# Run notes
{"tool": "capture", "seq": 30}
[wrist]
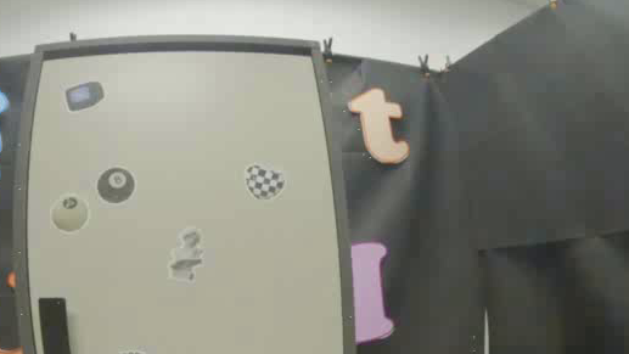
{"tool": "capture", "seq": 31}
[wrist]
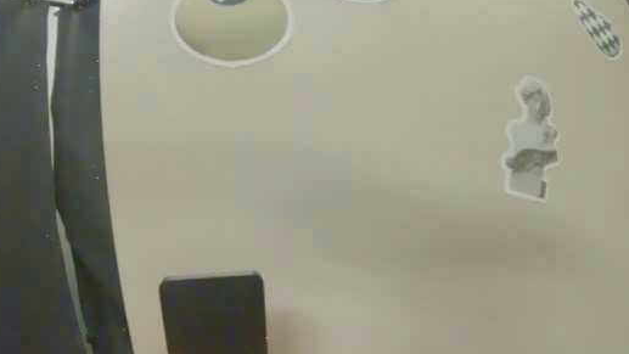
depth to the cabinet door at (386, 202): 18.2cm.
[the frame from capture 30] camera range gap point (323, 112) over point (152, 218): 12.7cm.
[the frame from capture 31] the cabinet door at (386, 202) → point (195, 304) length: 10.4cm.
